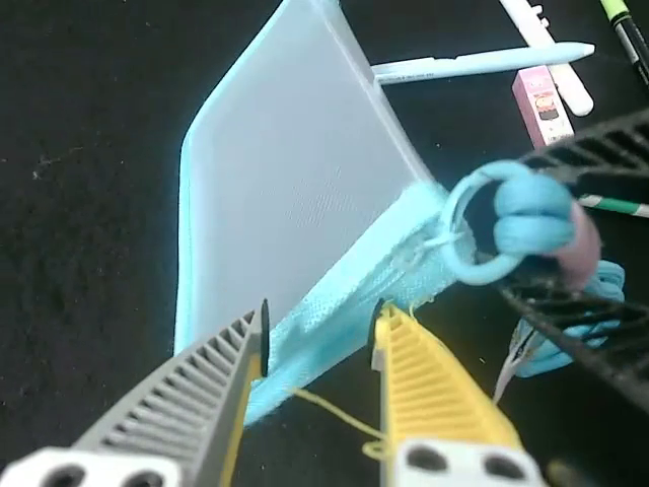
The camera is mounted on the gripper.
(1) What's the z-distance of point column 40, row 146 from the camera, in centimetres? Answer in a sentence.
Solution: The camera is separated from point column 40, row 146 by 34.4 cm.
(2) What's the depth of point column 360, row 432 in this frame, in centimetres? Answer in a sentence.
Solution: In camera coordinates, point column 360, row 432 has a depth of 23.3 cm.
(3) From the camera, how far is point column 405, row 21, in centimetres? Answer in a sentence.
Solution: From where the picture was taken, point column 405, row 21 is about 31.0 cm away.
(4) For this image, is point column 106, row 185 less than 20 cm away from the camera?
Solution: No.
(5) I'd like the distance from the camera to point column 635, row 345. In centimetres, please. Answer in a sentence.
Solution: The estimated depth of point column 635, row 345 from the camera is 8.1 cm.
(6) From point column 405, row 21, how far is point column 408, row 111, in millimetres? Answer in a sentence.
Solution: Measured point to point, point column 405, row 21 and point column 408, row 111 are 70 mm apart.
